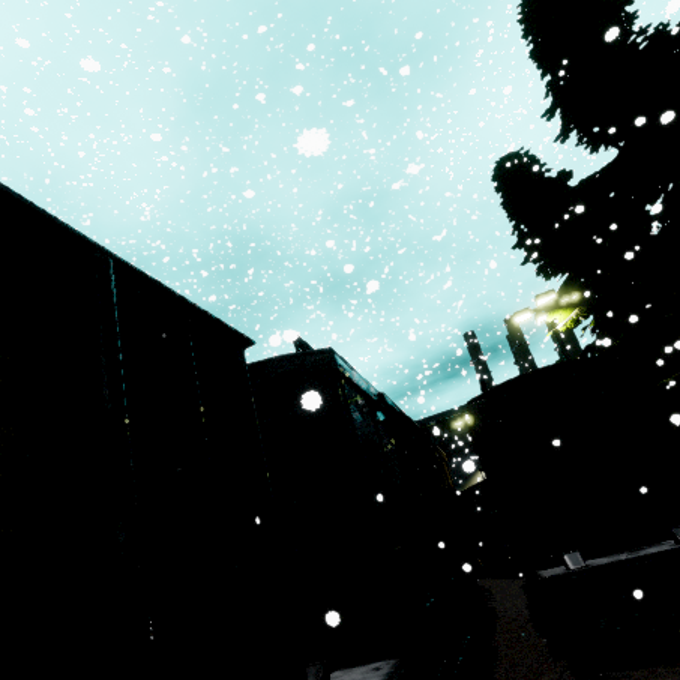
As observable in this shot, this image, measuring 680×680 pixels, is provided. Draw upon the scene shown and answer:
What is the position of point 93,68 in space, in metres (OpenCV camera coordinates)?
(-1.78, -1.92, 3.67)

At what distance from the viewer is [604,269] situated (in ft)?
56.9

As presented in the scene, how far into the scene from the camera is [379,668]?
4.24m

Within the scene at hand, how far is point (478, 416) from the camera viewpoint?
981cm

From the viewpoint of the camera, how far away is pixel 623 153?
12.8 metres

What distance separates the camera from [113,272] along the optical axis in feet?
9.07

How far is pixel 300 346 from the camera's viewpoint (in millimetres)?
6361

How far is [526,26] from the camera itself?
15.7m

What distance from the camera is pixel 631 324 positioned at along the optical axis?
1661 centimetres

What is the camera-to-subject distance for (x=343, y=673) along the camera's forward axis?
441cm
